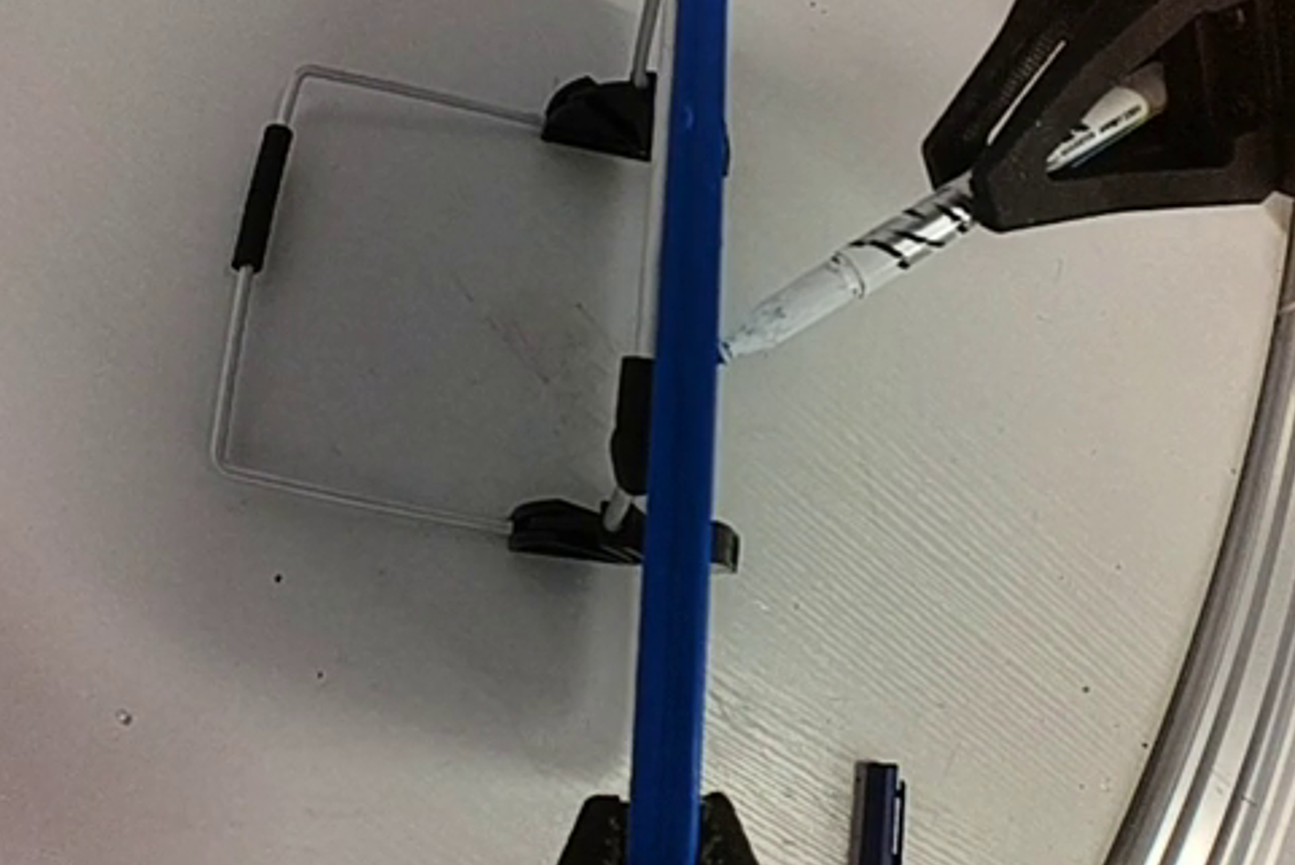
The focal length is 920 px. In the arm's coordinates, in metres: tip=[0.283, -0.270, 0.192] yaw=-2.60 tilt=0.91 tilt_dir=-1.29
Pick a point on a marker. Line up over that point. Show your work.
Marker: at (938, 219)
Going straight down, the gripper lands at: (474, 767)
Error right in the picture ≈ 0.060 m
Error up in the picture ≈ 0.102 m
Picture right, in the arm's axes = (cos(yaw), sin(yaw)) = (cos(-2.60), sin(-2.60)) = (-0.857, -0.516)
Picture up, in the arm's axes = (-sin(yaw), cos(yaw)) = (0.516, -0.857)
Move = error right × picture right + error up × picture up = 0.060 × (-0.857, -0.516) + 0.102 × (0.516, -0.857) = (0.001, -0.118) m
Target = tip + move = (0.283, -0.270) + (0.001, -0.118) = (0.284, -0.388) m
Length of the move = √(0.001² + (-0.118)²) = 0.118 m
Lined up before the move (within 0.02 m)? 0.118 ≥ 0.02, so no
